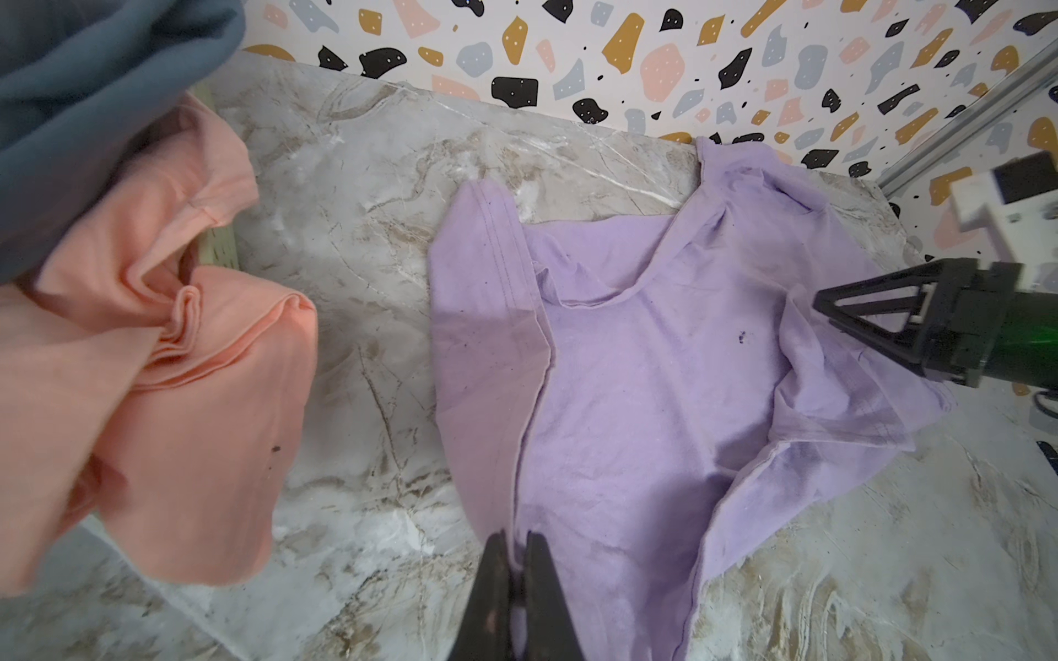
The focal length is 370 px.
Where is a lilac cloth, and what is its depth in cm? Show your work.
Position in the image: (659, 405)
Opposite edges: (488, 180), (789, 520)
Size in the image = sqrt((789 - 488)^2 + (520 - 180)^2) = 454 px
Actual size ≈ 36.4 cm
Distance from the camera = focal length * actual size / size in the image = 370 * 36.4 / 454 = 29.7 cm
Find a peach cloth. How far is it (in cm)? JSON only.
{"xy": [156, 370], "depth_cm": 13.9}
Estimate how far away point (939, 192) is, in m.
0.591
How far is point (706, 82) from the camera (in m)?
0.460
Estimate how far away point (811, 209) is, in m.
0.507
